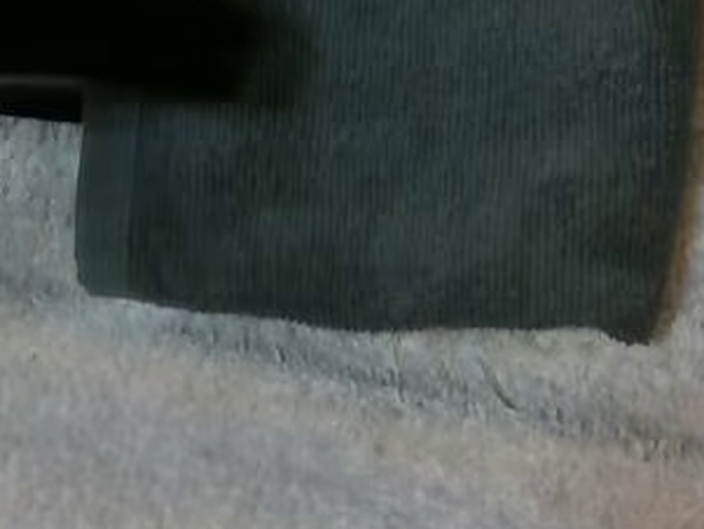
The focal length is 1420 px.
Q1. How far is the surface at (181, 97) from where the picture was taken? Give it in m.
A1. 0.343

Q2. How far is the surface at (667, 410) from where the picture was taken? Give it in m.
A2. 0.334

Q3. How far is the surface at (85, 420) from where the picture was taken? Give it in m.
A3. 0.361

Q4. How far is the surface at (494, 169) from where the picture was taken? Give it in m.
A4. 0.331

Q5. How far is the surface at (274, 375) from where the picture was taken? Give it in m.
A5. 0.350

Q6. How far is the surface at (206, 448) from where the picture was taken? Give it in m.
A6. 0.352

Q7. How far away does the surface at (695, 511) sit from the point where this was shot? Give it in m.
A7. 0.329

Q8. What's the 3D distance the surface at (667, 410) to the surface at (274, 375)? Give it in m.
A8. 0.094

